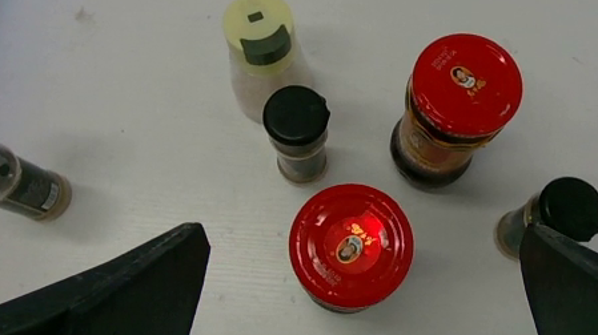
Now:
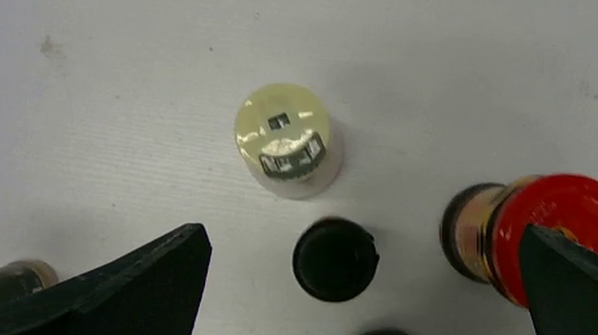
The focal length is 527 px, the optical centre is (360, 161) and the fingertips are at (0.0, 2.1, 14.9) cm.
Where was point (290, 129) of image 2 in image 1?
[264, 22]
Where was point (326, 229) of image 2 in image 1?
[289, 90]
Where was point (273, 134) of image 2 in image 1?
[251, 25]
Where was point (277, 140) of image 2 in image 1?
[254, 29]
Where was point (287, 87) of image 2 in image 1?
out of view
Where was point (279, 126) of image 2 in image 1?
[255, 20]
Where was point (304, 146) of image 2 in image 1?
[274, 34]
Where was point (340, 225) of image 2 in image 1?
[300, 89]
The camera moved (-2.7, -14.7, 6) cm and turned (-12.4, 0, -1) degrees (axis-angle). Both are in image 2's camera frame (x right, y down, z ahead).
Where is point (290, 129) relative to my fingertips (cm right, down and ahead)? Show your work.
Same point in image 1: (264, 22)
Lens distortion: small
Corrected for the turn = (264, 22) rotated by (12.4, 0, 1) degrees = (259, -111)
Shift in y = -111 - 129 = -240 px
Pixels from centre = -111 - 161 = -272 px
Depth = (focal length · move down - pixels from centre · move ahead) / shift = (527 · (-14.7) - (-272) · 6) / (-240) = (-7746.9 - (-1632)) / (-240) = -6114.9 / (-240) = 25.5 cm
Right of the camera = (x - centre x) · depth / focal length = (290 - 360) · 25.5 / 527 = -3.4 cm
Down from the camera = (y - centre y) · depth / focal length = (129 - 161) · 25.5 / 527 = -1.5 cm
Offset = (right, down, depth) - fingertips = (-3.4, -1.5, 25.5) - (0.0, 2.1, 14.9) = (-3.4, -3.6, 10.6) cm
Is that point where the fingertips would close? no
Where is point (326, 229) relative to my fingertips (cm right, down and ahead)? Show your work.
Same point in image 1: (289, 90)
Lens distortion: small
Corrected for the turn = (289, 90) rotated by (12.4, 0, 1) degrees = (287, -33)
Shift in y = -33 - 229 = -262 px
Pixels from centre = -33 - 161 = -194 px
Depth = (focal length · move down - pixels from centre · move ahead) / shift = (527 · (-14.7) - (-194) · 6) / (-262) = (-7746.9 - (-1164)) / (-262) = -6582.9 / (-262) = 25.1 cm
Right of the camera = (x - centre x) · depth / focal length = (326 - 360) · 25.1 / 527 = -1.6 cm
Down from the camera = (y - centre y) · depth / focal length = (229 - 161) · 25.1 / 527 = 3.2 cm
Offset = (right, down, depth) - fingertips = (-1.6, 3.2, 25.1) - (0.0, 2.1, 14.9) = (-1.6, 1.1, 10.2) cm
Is that point where the fingertips would close? no
